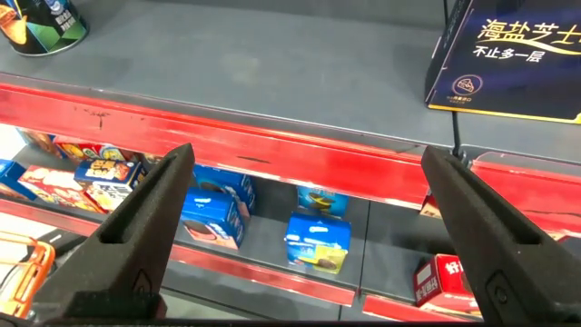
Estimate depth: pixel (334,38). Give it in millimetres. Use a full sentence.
The distance between the camera and pixel (334,38) comes out to 275 millimeters.
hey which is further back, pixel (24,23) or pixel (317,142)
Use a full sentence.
Seen from the camera, of pixel (24,23) and pixel (317,142) the further one is pixel (24,23).
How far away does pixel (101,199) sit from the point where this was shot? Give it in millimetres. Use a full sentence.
The estimated depth of pixel (101,199) from the camera is 589 millimeters.
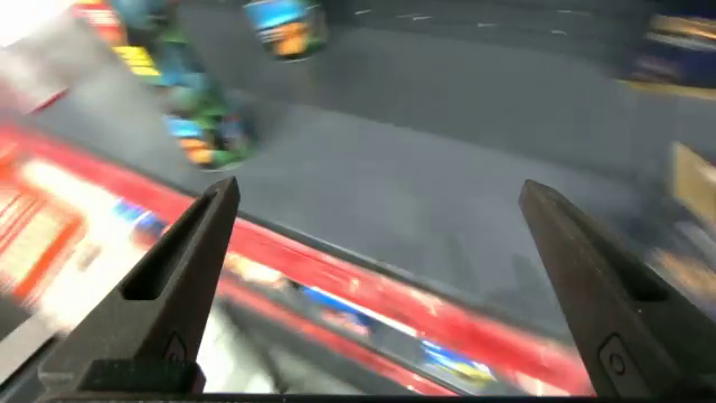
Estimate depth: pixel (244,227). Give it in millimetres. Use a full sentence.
The distance between the camera and pixel (244,227) comes out to 328 millimeters.
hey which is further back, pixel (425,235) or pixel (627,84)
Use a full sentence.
Seen from the camera, of pixel (425,235) and pixel (627,84) the further one is pixel (627,84).
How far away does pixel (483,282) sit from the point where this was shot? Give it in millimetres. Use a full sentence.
The estimated depth of pixel (483,282) from the camera is 266 millimeters.
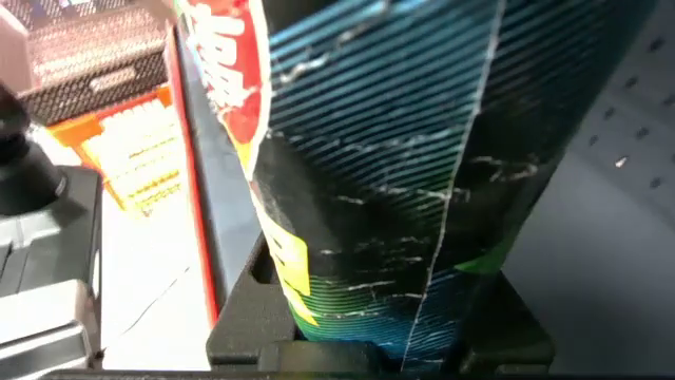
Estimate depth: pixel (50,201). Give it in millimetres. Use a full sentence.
The distance between the camera and pixel (50,201) comes out to 475 millimeters.
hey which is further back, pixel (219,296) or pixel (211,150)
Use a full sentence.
Seen from the camera, of pixel (219,296) and pixel (211,150) the further one is pixel (211,150).
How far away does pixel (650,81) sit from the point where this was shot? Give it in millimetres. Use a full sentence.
The estimated depth of pixel (650,81) from the camera is 223 millimeters.
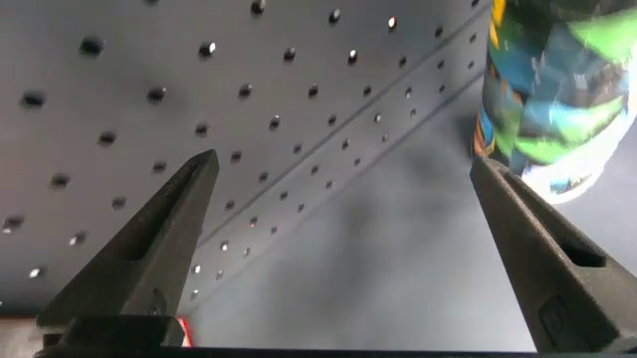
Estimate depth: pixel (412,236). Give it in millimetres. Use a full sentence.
The distance between the camera and pixel (412,236) comes out to 205 millimeters.
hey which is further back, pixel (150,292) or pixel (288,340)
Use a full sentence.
Seen from the camera, of pixel (150,292) and pixel (288,340) the further one is pixel (288,340).
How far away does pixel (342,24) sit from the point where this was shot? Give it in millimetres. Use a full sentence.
The estimated depth of pixel (342,24) from the camera is 143 millimeters.
